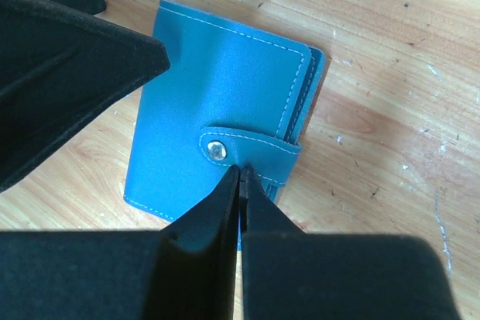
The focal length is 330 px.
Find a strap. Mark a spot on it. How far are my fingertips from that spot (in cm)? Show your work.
Where the fingertips would meet: at (242, 176), depth: about 14.9 cm
Strap: at (259, 146), depth: about 14.9 cm
Ahead = object depth - fingertip depth = 14.9 - 14.9 = 0.0 cm
Right of the fingertips: about 0.8 cm
Down from the fingertips: about -1.3 cm
Total distance = sqrt(ahead^2 + right^2 + down^2) = sqrt(0.0^2 + 0.8^2 + (-1.3)^2) = 1.5 cm
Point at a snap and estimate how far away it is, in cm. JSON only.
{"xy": [216, 151], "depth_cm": 15.6}
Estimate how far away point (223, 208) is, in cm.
9.5
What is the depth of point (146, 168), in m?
0.170
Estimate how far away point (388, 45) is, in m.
0.132
